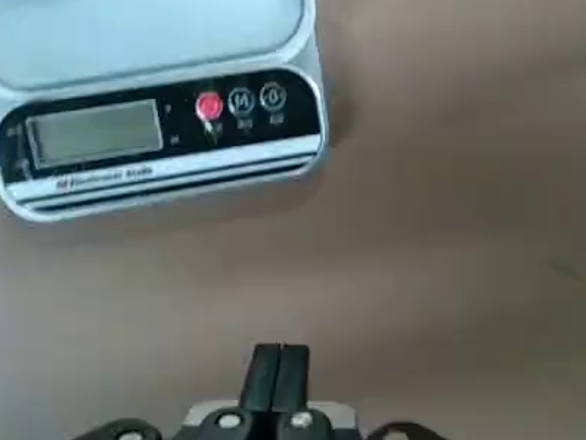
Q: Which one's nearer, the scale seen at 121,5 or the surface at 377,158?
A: the scale seen at 121,5
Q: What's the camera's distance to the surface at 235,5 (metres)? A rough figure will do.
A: 0.24 metres
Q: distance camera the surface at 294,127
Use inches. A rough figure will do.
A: 10 inches
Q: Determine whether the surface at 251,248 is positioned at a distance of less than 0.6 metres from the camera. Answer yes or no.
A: yes
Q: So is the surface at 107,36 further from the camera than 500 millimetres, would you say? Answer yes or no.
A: no
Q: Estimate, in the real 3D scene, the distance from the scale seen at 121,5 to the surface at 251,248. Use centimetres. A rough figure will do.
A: 13 centimetres
